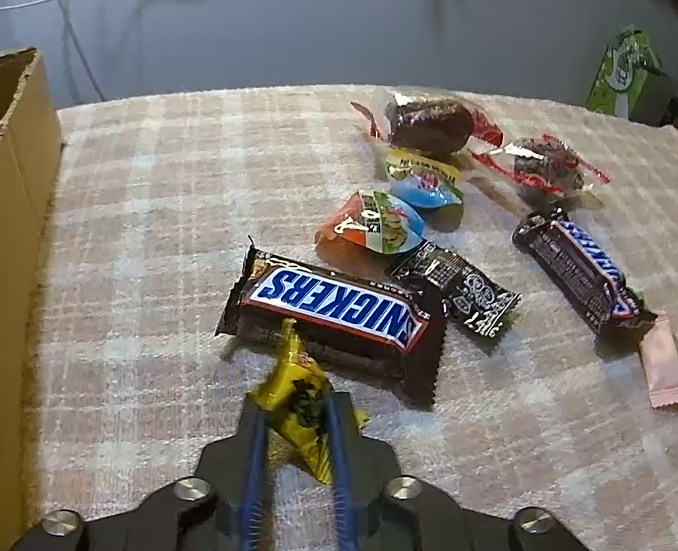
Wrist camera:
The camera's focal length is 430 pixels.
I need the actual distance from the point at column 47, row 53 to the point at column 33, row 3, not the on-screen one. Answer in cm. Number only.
9.5

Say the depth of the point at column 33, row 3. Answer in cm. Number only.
43.6

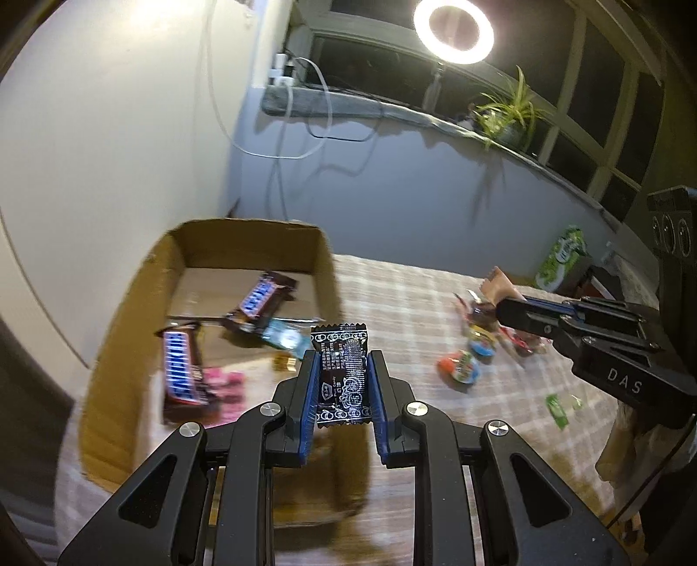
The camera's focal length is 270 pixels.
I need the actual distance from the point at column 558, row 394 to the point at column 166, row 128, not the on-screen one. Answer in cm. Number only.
62.1

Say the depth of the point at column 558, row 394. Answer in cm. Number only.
24.2

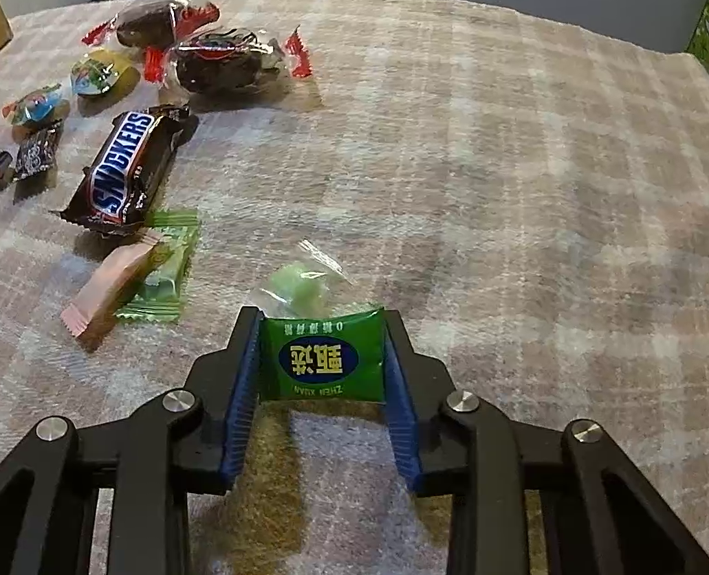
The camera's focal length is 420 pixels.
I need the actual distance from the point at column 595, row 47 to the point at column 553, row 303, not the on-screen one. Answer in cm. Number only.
20.6

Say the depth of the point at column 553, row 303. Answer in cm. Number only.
13.5

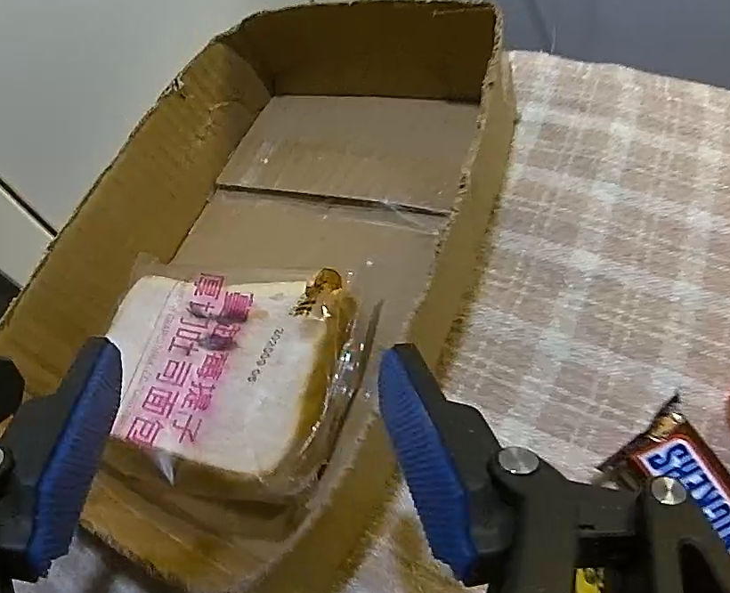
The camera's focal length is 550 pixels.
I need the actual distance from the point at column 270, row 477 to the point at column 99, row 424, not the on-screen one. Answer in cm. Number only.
8.4

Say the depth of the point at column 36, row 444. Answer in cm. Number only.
7.6

